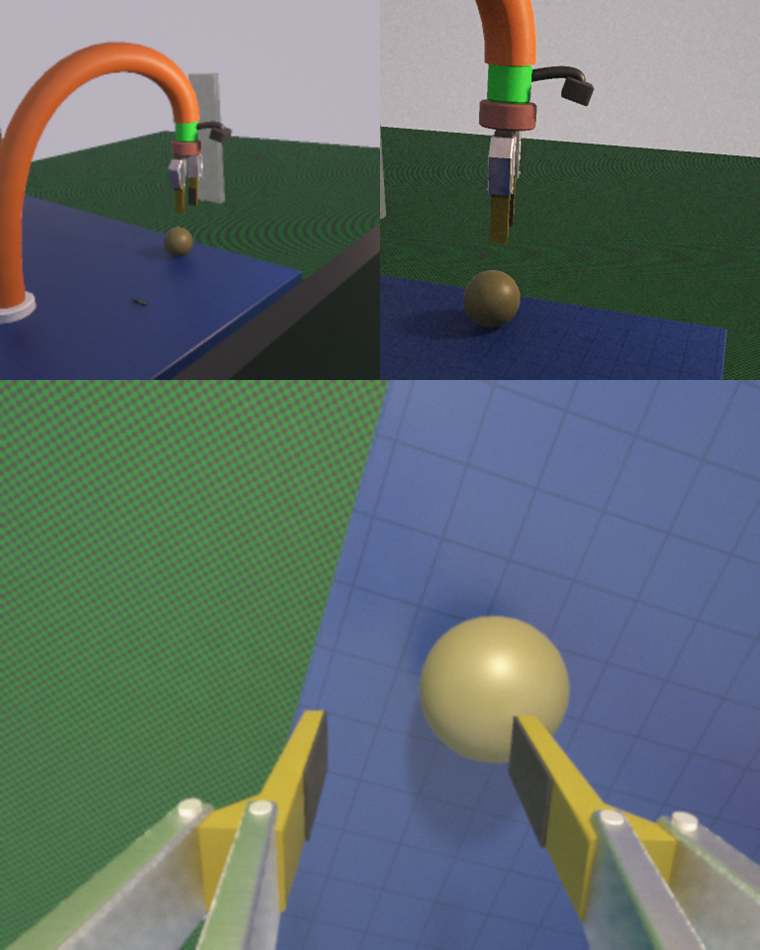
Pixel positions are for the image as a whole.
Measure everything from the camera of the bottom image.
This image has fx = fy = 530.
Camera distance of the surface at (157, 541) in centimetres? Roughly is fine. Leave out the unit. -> 89
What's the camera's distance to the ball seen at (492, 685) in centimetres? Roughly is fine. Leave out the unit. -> 21
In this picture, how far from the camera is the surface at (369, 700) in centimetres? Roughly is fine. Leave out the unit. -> 28
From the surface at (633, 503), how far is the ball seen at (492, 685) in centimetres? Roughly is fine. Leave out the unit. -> 12
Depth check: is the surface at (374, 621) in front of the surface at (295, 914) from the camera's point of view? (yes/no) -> yes
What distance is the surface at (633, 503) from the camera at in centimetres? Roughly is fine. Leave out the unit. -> 25
